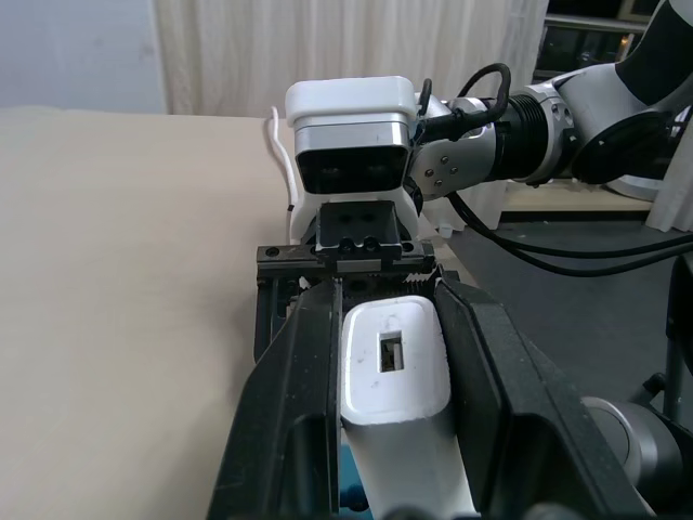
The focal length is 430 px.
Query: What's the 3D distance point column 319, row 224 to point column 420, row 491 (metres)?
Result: 0.12
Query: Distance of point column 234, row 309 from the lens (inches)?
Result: 10
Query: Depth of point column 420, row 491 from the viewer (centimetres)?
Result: 9
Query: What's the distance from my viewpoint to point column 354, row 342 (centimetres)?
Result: 9
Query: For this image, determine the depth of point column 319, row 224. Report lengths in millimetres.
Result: 185
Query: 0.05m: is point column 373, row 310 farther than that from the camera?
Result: yep
